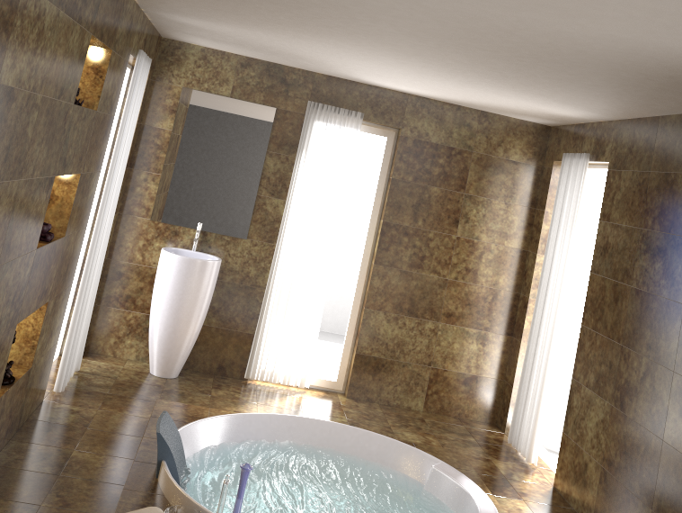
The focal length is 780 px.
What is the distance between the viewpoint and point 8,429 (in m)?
4.36

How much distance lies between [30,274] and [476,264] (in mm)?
3777

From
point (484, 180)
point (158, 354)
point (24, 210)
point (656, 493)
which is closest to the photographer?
point (24, 210)

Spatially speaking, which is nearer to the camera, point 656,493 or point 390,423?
point 656,493

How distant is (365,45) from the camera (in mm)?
4468

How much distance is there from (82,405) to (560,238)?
351cm

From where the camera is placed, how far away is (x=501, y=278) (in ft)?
21.8

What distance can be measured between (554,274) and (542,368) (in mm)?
675

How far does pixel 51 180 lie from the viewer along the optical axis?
3.78 m

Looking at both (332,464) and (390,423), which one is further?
(390,423)

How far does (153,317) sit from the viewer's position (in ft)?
19.7

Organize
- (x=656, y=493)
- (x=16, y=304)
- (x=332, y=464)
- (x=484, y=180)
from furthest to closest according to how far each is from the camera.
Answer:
(x=484, y=180) > (x=332, y=464) > (x=656, y=493) > (x=16, y=304)

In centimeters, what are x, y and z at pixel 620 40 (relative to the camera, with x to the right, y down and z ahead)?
(116, -87, 307)

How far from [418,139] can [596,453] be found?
267 cm

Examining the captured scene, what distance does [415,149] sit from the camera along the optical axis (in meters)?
6.42

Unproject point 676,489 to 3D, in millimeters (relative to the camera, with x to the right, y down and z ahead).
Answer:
(1690, 1140, 4208)

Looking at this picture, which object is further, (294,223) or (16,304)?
(294,223)

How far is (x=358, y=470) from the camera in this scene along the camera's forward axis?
490 cm

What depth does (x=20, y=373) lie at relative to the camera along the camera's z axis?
4.37 meters

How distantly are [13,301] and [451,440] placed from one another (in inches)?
138

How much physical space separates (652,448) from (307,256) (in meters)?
2.95

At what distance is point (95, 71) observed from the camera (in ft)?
14.2

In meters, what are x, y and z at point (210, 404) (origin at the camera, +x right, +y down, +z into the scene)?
(-0.89, 0.98, 5.74)
